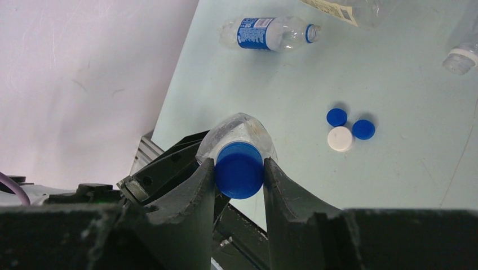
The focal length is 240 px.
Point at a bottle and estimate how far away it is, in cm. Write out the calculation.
Location: (279, 34)
Edge pixels: (269, 17), (270, 50)
Span in the image = √((270 − 269)² + (50 − 17)²) = 33 px
Real span ≈ 5.9 cm
Distance from the camera = focal length × real span / span in the image = 240 × 5.9 / 33 = 42.9 cm
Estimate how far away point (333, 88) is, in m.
0.409
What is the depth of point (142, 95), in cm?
73.0
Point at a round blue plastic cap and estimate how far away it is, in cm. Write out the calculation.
Location: (337, 115)
Edge pixels: (330, 110), (344, 124)
Span in the image = √((344 − 330)² + (124 − 110)²) = 20 px
Real span ≈ 3.1 cm
Distance from the camera = focal length × real span / span in the image = 240 × 3.1 / 20 = 37.2 cm
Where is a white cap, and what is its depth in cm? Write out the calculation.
Location: (339, 138)
Edge pixels: (331, 130), (349, 148)
Span in the image = √((349 − 331)² + (148 − 130)²) = 25 px
Real span ≈ 3.9 cm
Distance from the camera = focal length × real span / span in the image = 240 × 3.9 / 25 = 37.4 cm
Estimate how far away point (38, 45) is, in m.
0.524
